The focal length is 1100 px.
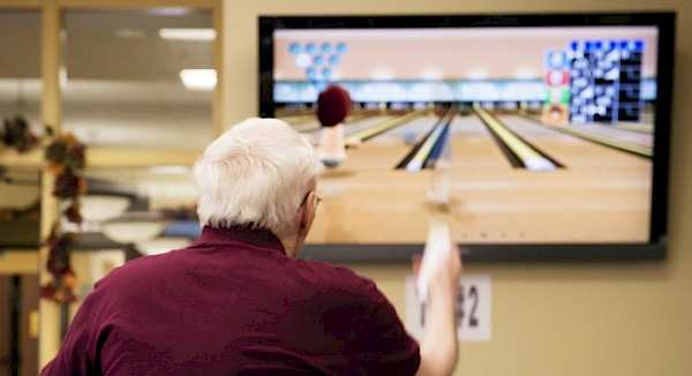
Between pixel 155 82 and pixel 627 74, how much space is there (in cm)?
224

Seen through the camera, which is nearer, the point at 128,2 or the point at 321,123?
the point at 321,123

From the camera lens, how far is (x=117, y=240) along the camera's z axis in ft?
17.2

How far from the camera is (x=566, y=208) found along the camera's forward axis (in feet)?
12.9

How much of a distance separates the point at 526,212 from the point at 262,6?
3.98 ft

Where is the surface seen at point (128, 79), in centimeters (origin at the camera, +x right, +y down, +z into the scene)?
(-101, -51, 511)

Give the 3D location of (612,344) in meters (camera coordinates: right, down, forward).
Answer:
(0.97, 0.57, 3.99)

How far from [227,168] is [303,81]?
213cm

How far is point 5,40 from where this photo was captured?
5109 mm

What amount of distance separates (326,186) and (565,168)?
86cm

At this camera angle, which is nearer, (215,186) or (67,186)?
(215,186)

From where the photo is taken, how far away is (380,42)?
154 inches

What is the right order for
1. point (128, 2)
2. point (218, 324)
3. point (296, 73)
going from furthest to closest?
point (128, 2) → point (296, 73) → point (218, 324)

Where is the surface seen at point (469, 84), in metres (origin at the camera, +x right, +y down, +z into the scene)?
(0.44, -0.37, 3.93)

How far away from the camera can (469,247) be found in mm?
3910

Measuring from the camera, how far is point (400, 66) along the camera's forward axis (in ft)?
12.9

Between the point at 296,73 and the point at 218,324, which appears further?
the point at 296,73

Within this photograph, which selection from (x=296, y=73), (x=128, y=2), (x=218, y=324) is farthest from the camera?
(x=128, y=2)

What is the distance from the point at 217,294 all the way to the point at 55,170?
3.42 meters

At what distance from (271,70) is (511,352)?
1332 millimetres

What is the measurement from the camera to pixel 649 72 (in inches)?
153

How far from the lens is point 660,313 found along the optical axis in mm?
3996

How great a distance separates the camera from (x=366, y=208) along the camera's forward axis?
3.92 metres
